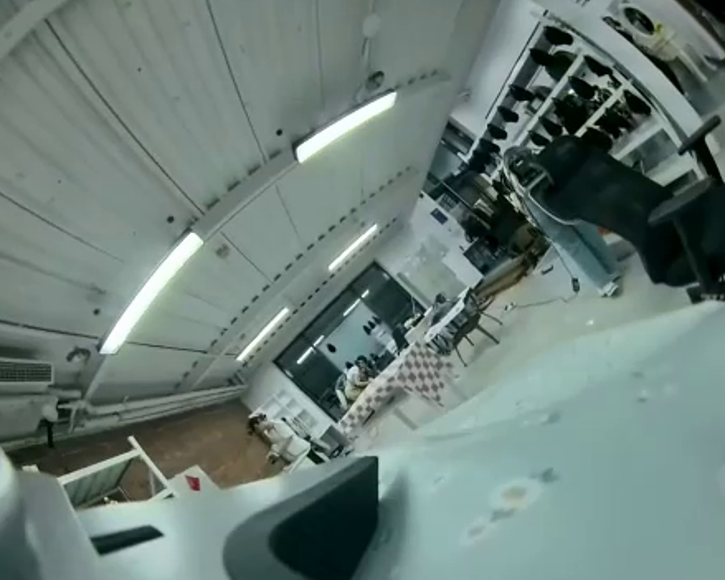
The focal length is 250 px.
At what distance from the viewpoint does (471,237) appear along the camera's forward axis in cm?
592.0

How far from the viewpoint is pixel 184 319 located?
2.757 m

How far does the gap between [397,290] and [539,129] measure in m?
3.844

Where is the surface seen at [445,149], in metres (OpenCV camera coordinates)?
(2.420, -4.415, 7.132)

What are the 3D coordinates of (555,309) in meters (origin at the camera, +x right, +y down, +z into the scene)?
(1.816, 0.131, 1.948)

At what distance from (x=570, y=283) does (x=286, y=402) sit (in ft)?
16.286

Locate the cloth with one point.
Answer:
[643,480]

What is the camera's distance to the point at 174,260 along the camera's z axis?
1.666 meters

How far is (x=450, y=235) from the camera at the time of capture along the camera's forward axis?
19.077ft

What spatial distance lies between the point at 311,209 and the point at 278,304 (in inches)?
70.82

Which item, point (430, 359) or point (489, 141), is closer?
point (430, 359)

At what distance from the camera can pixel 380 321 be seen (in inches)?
201.16

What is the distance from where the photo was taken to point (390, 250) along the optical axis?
5.675 m

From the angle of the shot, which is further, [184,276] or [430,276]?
[430,276]

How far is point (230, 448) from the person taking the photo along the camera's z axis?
10.831ft

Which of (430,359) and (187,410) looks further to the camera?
(187,410)

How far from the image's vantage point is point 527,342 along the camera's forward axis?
195.9 centimetres

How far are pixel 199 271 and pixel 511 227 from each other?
4169 mm
